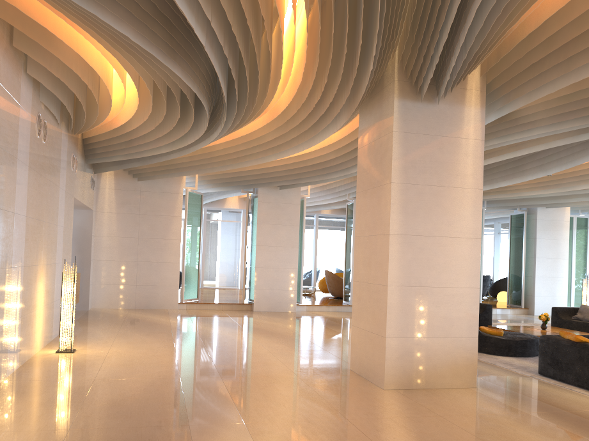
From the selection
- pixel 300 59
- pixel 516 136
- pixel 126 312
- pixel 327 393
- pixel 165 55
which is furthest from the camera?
pixel 126 312

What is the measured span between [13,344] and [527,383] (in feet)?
21.5

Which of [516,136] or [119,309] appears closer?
[516,136]

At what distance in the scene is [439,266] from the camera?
6.96m

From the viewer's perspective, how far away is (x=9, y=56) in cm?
640

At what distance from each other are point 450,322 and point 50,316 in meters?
6.43

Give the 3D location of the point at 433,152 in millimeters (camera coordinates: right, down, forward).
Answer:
(1723, -839, 7020)

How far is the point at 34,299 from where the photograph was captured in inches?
318

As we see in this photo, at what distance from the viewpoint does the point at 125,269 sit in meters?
15.5

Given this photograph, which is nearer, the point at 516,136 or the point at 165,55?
the point at 165,55

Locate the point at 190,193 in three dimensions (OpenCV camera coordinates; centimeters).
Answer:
(-297, -75, 1629)

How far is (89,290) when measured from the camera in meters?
14.8

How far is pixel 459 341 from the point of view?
6962mm

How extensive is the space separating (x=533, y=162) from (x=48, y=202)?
942 cm

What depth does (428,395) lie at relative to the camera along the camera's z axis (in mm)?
6495

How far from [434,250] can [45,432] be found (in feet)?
15.2

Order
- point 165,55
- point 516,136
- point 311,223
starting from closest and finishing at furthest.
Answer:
point 165,55 < point 516,136 < point 311,223

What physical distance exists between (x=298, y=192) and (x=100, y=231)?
5.57 metres

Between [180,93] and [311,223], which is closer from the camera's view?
[180,93]

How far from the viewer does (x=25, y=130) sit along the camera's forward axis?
7.25 m

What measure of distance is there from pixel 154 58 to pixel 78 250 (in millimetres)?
9785

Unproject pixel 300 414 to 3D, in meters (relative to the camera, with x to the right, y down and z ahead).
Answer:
(0.06, 1.91, 5.50)

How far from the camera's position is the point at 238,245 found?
23738 mm
